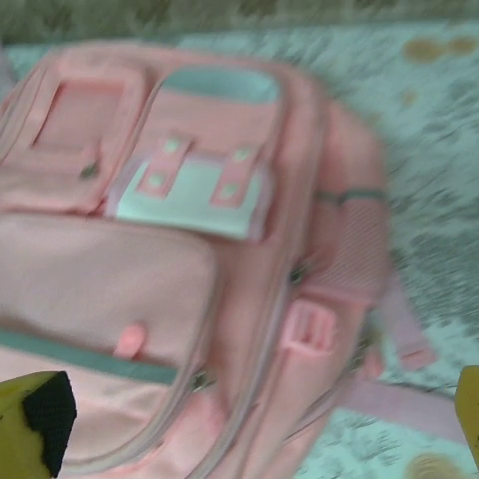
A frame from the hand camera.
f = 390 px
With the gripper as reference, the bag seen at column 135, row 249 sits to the left.
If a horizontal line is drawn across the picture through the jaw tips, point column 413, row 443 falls below it.
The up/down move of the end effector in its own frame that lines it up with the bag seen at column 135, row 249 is 4.6 centimeters down.
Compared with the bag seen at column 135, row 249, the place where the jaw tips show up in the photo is lower.
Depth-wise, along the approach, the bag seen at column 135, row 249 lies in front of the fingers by 16.7 centimeters.
